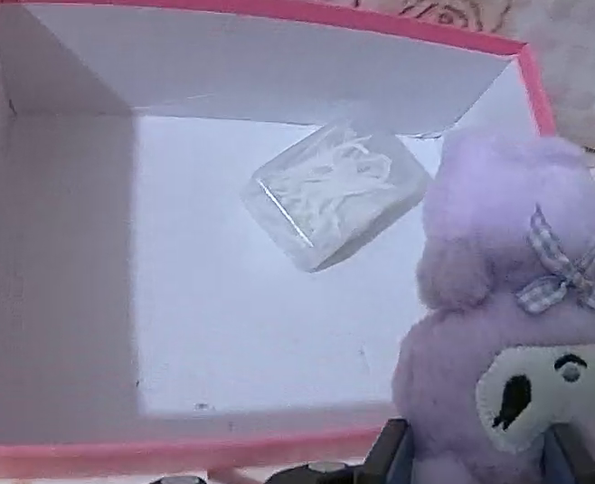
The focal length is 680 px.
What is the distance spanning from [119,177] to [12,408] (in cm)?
13.9

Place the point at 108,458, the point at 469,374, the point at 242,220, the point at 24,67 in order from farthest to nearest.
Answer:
the point at 242,220 → the point at 24,67 → the point at 108,458 → the point at 469,374

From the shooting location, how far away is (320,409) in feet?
1.17

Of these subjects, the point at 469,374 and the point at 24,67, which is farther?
the point at 24,67

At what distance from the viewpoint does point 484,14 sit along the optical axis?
1.207 feet

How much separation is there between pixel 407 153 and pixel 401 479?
1.047 ft

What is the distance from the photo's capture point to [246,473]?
31.7 cm

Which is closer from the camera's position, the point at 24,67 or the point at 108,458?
the point at 108,458

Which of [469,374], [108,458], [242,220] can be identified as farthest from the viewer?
[242,220]

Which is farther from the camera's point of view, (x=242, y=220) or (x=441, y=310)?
(x=242, y=220)

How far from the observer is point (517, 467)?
0.14m

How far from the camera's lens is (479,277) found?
0.16 metres

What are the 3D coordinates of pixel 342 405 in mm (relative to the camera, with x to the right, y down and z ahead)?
(23, 88, 360)

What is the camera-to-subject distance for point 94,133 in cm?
38.1

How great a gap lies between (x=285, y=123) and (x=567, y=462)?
0.33 metres

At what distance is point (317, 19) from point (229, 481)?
229 mm

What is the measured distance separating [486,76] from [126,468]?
29.0 cm

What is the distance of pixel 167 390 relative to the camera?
1.108 feet

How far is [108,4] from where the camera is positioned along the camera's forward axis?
30.5cm

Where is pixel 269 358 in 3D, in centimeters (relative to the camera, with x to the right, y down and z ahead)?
(-1.6, 6.1, 35.9)

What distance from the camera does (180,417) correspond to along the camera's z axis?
1.096 feet

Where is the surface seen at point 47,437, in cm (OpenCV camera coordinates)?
(-12.9, 9.2, 31.1)

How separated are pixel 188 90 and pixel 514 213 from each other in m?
0.26
